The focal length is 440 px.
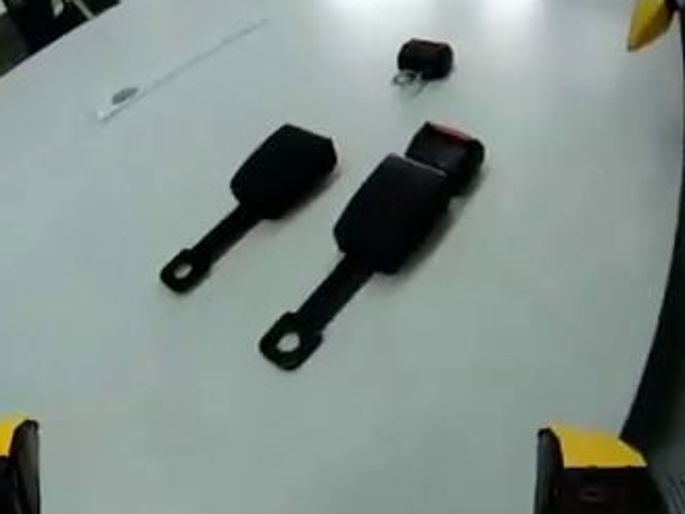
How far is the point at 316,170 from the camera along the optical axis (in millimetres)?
328

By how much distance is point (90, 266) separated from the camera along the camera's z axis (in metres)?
0.317

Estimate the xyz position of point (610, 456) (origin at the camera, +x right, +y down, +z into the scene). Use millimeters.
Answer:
(66, 49, 85)

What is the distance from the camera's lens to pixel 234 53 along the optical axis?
0.532 metres

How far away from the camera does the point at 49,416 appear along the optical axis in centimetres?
23.6

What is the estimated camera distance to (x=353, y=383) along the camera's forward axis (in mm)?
241

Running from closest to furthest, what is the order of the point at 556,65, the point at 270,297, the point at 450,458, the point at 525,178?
the point at 450,458 < the point at 270,297 < the point at 525,178 < the point at 556,65

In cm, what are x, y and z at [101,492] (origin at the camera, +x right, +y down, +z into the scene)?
(-13.4, 14.3, 20.5)

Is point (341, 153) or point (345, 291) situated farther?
point (341, 153)

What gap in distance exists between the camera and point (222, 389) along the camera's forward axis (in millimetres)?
246

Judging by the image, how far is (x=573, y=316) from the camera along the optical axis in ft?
0.810

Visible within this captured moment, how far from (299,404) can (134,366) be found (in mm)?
113

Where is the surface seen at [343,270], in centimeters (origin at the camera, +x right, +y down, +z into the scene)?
(0.1, 0.9, 28.0)

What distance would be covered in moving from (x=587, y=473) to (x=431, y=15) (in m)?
0.607

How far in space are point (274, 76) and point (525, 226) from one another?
1.078 feet

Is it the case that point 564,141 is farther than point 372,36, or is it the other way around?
point 372,36

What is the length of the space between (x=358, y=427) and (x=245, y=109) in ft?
1.105

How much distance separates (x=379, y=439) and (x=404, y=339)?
61mm

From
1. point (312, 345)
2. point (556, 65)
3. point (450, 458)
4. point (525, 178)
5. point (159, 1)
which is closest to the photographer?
point (450, 458)

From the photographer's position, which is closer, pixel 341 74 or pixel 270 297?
pixel 270 297

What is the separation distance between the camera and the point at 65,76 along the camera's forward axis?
61.0cm

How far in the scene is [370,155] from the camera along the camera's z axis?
0.360 m

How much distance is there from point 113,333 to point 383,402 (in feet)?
0.612
